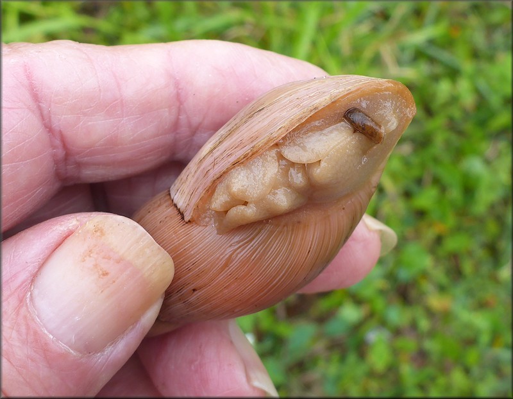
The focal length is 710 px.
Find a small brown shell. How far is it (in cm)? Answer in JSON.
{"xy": [276, 238], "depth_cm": 9.8}
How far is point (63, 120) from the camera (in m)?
0.109
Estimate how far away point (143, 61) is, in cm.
11.7
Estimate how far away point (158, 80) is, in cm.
11.7
